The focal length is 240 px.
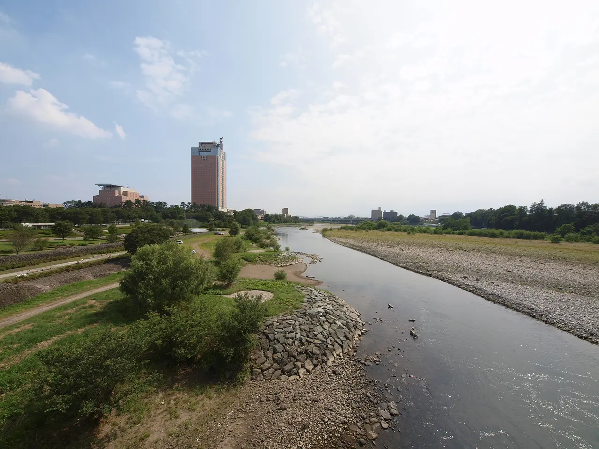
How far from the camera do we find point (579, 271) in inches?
1190

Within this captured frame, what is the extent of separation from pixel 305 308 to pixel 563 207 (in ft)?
332

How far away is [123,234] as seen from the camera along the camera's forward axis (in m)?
53.0

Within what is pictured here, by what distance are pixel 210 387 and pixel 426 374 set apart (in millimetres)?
10100

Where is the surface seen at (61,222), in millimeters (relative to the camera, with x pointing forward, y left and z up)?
(43281, 42131, 373)

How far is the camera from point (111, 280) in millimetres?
23406

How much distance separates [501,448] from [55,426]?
1454cm

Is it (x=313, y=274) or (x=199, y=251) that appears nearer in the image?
(x=313, y=274)

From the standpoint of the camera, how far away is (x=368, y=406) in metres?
9.77

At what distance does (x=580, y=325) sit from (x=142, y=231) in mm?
44331

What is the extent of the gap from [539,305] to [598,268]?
2110cm

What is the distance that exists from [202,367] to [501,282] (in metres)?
31.1

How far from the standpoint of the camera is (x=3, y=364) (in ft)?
33.1

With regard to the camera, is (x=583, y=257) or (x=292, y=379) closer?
(x=292, y=379)

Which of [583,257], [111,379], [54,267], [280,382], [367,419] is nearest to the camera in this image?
[111,379]

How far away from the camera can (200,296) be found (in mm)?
17828

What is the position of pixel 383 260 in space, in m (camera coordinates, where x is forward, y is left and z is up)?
(44.59, -15.32, -6.53)

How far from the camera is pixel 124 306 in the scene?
1667 cm

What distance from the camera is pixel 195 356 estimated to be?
11516mm

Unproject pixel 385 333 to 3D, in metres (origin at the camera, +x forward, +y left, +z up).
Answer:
(16.05, -5.67, -7.14)

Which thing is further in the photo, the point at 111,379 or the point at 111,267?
the point at 111,267

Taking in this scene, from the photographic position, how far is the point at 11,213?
5628 centimetres

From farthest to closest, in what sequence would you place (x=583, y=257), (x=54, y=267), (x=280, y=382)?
(x=583, y=257) > (x=54, y=267) > (x=280, y=382)
